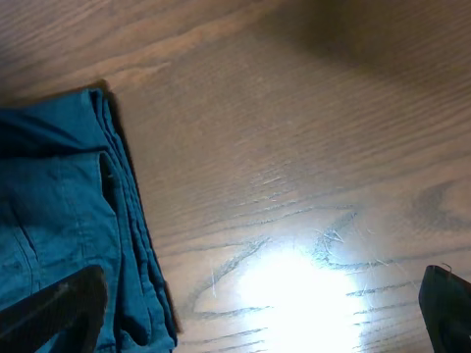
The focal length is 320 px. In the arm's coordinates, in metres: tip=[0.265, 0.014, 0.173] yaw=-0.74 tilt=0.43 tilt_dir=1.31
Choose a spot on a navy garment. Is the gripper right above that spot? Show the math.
Navy garment: at (47, 220)
Going straight down, the gripper lands at: (306, 204)
Gap right in the image: about -0.257 m
Gap up in the image: about -0.023 m
Image right, in the arm's axes = (cos(yaw), sin(yaw)) = (cos(-0.74), sin(-0.74)) = (0.738, -0.674)
Image up, in the arm's axes = (-sin(yaw), cos(yaw)) = (0.674, 0.738)
Move = gap right * image right + gap up * image up = -0.257 * (0.738, -0.674) + (-0.023) * (0.674, 0.738) = (-0.205, 0.156) m
Goal = tip + move = (0.265, 0.014) + (-0.205, 0.156) = (0.060, 0.170) m
Distance to move = sqrt((-0.205)^2 + 0.156^2) = 0.258 m
Lined up (within 0.02 m)? 0.258 >= 0.02, so no
